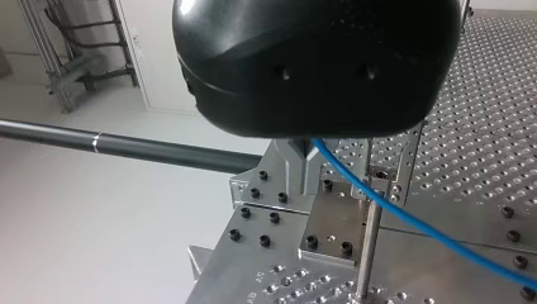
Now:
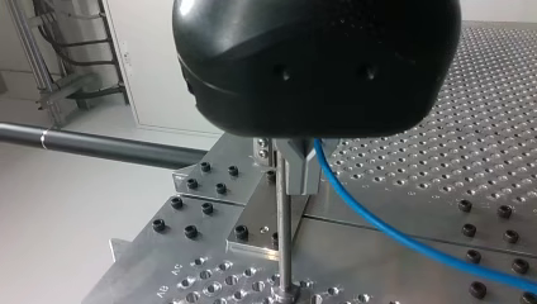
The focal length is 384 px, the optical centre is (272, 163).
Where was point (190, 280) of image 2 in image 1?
[274, 287]
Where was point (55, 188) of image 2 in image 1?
[72, 173]
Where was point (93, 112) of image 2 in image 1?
[101, 95]
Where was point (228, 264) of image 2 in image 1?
[304, 271]
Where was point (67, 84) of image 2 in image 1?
[75, 67]
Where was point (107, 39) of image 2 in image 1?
[113, 21]
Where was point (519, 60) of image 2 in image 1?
out of view
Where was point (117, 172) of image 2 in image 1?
hidden
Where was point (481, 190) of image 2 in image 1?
[520, 196]
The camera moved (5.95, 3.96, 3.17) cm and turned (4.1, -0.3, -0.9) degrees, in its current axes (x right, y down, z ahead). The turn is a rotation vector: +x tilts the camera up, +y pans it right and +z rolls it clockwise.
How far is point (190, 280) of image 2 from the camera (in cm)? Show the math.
Same point in image 1: (274, 287)
Lens distortion: small
Without the rotation = (274, 287) rotated by (-4.1, 0.3, 0.9) degrees = (274, 318)
Shift in x = 274 - 190 = 84 px
Pixels from centre = 274 - 272 = 2 px
Depth = (focal length * move right - pixels from centre * move ahead) / shift = (384 * 5.95 - 2 * 3.17) / 84 = (2284.8 - 6.34) / 84 = 2278.46 / 84 = 27.1 cm
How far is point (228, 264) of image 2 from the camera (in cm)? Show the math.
Same point in image 1: (304, 271)
Lens distortion: small
Without the rotation = (304, 271) rotated by (-4.1, 0.3, 0.9) degrees = (305, 302)
Shift in x = 305 - 228 = 77 px
Pixels from centre = 305 - 272 = 33 px
Depth = (focal length * move right - pixels from centre * move ahead) / shift = (384 * 5.95 - 33 * 3.17) / 77 = (2284.8 - 104.61) / 77 = 2180.19 / 77 = 28.3 cm
